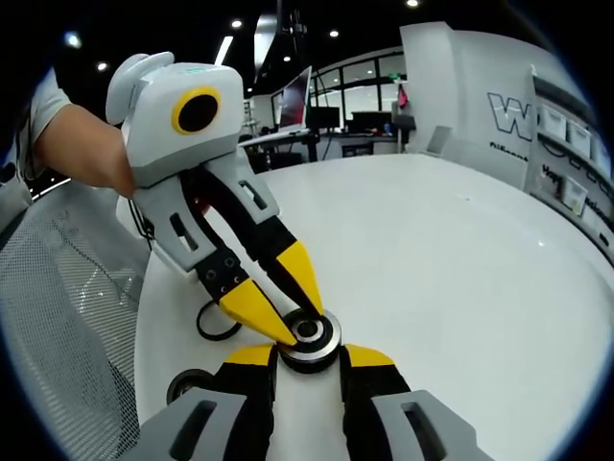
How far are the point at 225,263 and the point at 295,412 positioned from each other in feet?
0.31

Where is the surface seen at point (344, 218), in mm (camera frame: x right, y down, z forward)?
(51, -37, 286)

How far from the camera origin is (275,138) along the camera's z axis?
1.915 feet

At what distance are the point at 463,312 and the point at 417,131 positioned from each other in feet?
8.02

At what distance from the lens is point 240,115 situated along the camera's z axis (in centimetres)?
8.2

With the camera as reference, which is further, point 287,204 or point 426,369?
point 287,204

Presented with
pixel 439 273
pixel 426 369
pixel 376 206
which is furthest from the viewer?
pixel 376 206

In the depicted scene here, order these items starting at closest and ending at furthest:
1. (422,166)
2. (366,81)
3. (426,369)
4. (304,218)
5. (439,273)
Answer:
(426,369) < (439,273) < (304,218) < (422,166) < (366,81)

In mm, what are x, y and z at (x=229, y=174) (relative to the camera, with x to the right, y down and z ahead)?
(-49, -43, 113)

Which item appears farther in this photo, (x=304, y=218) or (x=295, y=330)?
(x=304, y=218)

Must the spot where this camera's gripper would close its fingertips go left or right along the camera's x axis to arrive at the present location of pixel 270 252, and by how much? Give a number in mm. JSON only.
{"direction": "left", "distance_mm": 27}

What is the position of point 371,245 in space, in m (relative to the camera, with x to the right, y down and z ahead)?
(0.071, 0.002, 0.224)

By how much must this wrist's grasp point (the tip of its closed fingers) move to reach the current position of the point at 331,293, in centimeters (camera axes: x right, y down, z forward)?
(1.5, -2.0, 4.3)

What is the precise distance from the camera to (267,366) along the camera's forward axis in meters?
0.08

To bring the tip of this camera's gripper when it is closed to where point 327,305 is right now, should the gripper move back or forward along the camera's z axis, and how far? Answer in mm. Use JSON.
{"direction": "forward", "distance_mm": 31}

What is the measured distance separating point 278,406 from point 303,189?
37.9 centimetres

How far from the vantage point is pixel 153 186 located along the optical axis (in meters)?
0.08

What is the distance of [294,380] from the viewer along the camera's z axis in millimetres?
105

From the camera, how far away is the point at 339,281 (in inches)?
7.06

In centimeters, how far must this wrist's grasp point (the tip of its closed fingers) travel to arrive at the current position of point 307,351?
2.0

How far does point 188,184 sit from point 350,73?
4.35 m

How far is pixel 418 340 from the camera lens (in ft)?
0.39

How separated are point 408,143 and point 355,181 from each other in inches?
85.38

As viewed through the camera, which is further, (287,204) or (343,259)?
(287,204)

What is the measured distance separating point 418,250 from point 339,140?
74.85 inches

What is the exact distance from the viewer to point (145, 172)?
65 millimetres

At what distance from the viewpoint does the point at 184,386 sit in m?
0.08
